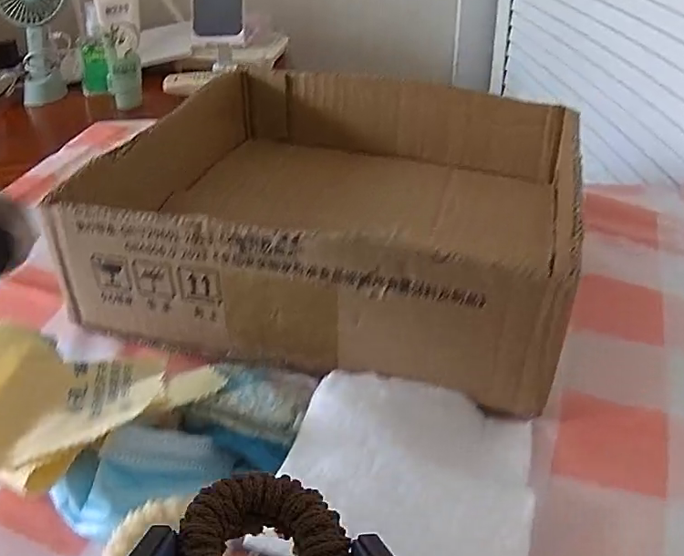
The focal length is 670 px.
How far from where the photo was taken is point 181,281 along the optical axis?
311 millimetres

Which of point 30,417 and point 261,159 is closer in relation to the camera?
point 30,417

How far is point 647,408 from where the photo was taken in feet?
1.013

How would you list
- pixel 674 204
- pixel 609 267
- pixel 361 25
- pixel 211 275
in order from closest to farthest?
pixel 211 275 → pixel 609 267 → pixel 674 204 → pixel 361 25

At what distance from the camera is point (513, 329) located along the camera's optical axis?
27.5 centimetres

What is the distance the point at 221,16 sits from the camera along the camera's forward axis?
79.4 centimetres

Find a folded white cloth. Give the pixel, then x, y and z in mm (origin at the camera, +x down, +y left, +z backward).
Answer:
(418,467), at (70, -29, -248)

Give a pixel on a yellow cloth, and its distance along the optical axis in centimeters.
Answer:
(35,407), 25.7 centimeters

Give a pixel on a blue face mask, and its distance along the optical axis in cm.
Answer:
(153,485), 23.6 cm

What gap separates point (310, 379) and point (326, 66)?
0.862m

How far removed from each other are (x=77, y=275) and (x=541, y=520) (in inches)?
9.82

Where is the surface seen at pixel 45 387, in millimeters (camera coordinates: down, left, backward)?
(44, 126, -267)

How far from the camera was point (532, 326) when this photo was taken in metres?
0.272

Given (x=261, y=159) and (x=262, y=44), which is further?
(x=262, y=44)

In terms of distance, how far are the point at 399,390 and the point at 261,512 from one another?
161 millimetres

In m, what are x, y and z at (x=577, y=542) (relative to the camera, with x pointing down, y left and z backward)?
(0.101, -0.096, -0.244)

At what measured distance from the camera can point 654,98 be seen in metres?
0.603

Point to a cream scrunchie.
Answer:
(132,535)

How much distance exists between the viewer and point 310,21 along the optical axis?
1.037m

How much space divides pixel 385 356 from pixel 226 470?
0.291 ft

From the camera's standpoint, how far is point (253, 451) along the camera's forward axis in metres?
0.256

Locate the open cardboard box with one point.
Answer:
[336,293]

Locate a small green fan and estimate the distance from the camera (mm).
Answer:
(36, 29), 805 mm
